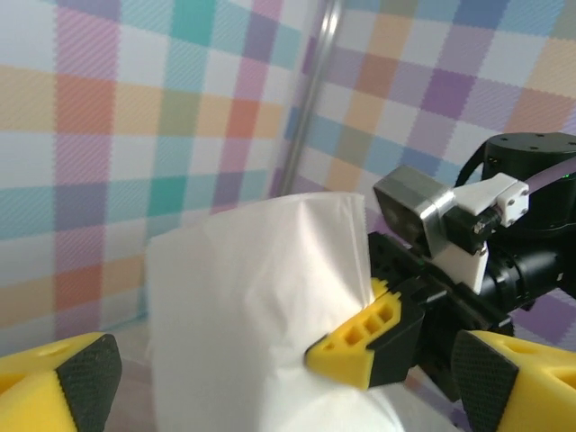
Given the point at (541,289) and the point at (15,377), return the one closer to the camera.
I'd say the point at (15,377).
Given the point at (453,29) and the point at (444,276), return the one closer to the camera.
I'd say the point at (444,276).
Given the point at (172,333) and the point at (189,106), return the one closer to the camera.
I'd say the point at (172,333).
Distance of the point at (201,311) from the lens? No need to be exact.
8 inches, roughly.
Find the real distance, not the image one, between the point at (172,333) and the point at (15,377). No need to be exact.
6 inches or so.
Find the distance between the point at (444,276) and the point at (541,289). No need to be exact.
Close to 3 inches.
